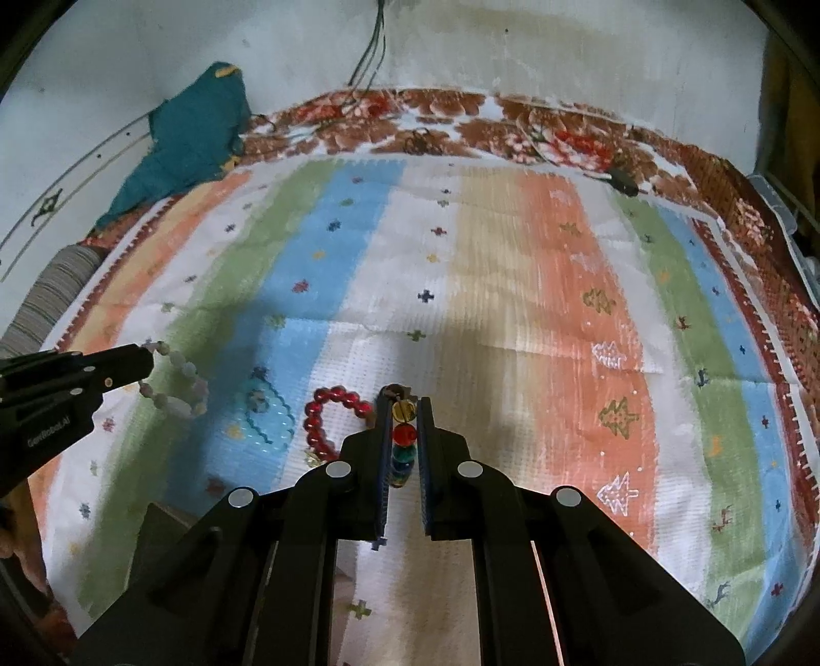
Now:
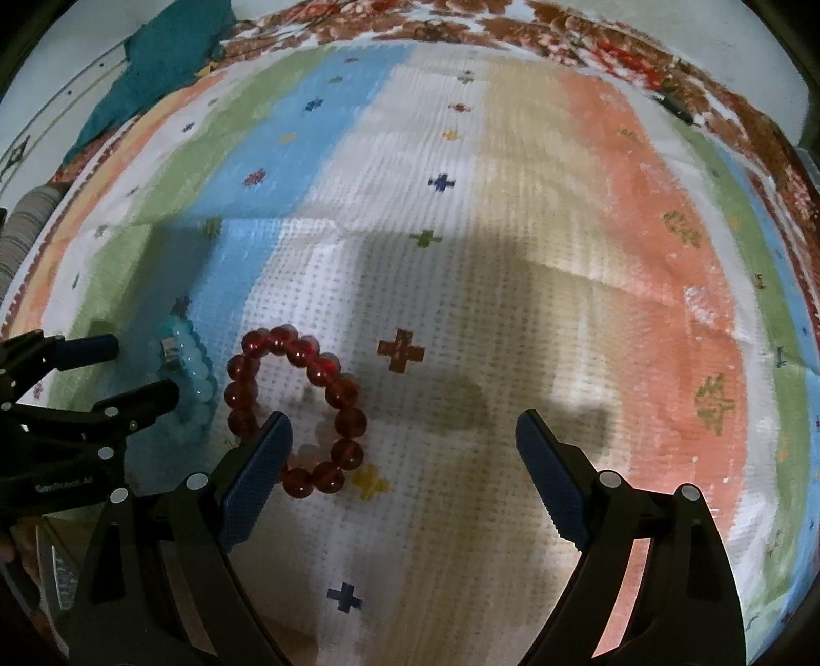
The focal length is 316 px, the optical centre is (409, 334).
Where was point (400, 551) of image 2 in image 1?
[408, 505]
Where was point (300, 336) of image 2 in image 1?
[348, 391]
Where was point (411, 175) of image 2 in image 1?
[407, 291]
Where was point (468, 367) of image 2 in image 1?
[441, 404]
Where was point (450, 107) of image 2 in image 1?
[432, 231]
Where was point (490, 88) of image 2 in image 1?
[461, 210]
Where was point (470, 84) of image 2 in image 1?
[446, 207]
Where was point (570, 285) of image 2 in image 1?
[501, 355]
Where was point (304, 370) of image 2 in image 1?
[351, 410]
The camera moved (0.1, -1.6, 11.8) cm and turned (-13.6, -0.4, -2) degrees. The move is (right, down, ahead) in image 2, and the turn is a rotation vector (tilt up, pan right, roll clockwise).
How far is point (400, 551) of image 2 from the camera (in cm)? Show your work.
Same point in image 1: (408, 505)
Lens distortion: too large to triangulate
Depth ≈ 10.4 cm
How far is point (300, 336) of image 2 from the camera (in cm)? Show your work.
Same point in image 1: (348, 391)
Lens distortion: small
With the camera's turn undone = (348, 391) rotated by (13.6, 0.4, 2) degrees = (350, 313)
Parallax in x = 350 − 300 = 50 px
Pixels from centre = 350 − 409 = -59 px
Depth = (focal length × move right − pixels from centre × move ahead) ÷ parallax = (316 × 0.1 − (-59) × 11.8) ÷ 50 = (31.6 − (-696.2)) ÷ 50 = 727.8 ÷ 50 = 14.6 cm
